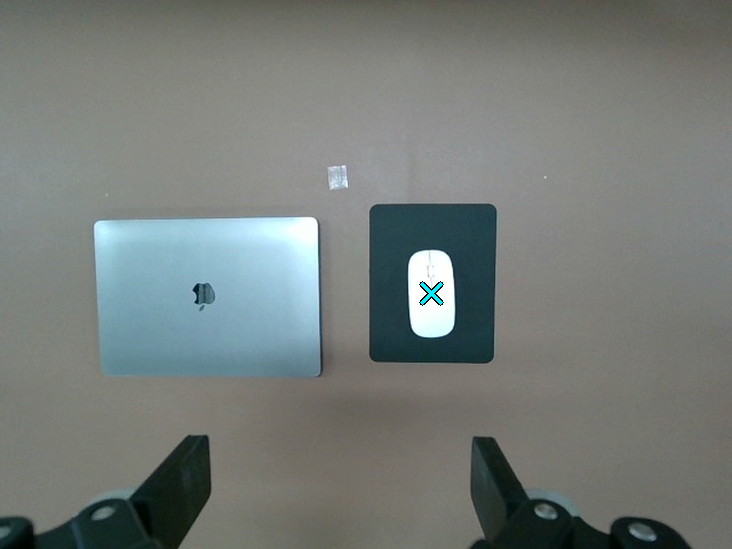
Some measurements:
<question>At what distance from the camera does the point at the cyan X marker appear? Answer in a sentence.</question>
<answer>The camera is separated from the point at the cyan X marker by 57.1 centimeters.</answer>
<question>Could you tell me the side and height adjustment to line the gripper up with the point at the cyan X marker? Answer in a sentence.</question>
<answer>In the plane normal to the approach direction, the tool must move to align with the point at the cyan X marker by 8.9 centimeters right and 0.9 centimeters up.</answer>
